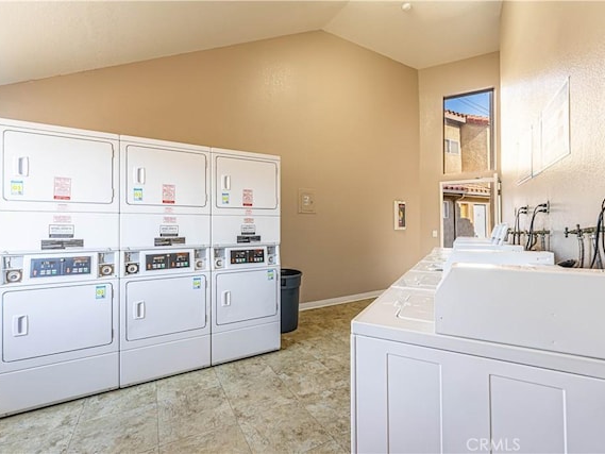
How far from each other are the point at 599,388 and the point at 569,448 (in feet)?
0.61

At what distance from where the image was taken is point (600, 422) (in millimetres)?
831

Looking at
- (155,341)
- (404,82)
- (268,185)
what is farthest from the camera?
(404,82)

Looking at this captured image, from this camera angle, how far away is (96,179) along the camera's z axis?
2433 mm

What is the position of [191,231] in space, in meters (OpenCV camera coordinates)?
(-0.97, 0.04, 2.83)

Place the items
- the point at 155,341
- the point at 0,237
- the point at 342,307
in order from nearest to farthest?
the point at 0,237 → the point at 155,341 → the point at 342,307

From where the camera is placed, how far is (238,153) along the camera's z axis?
10.1ft

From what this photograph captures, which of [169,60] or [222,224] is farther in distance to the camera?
[169,60]

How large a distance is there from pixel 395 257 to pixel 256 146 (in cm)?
332

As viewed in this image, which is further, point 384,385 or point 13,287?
point 13,287

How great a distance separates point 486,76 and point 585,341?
20.7 ft

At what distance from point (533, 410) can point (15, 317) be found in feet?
9.49

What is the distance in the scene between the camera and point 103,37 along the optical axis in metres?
2.78

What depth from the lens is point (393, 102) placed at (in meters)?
5.99

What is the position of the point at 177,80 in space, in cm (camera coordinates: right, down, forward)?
(-144, -169, 369)

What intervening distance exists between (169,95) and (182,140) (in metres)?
0.51

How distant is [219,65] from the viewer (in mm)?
4017

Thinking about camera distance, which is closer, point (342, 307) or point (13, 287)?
point (13, 287)

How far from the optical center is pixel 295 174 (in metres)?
4.69

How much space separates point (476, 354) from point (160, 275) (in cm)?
242

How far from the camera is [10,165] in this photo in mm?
2172

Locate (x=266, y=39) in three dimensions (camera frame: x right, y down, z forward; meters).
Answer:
(-0.50, -2.59, 4.41)

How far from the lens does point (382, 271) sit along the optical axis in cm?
579
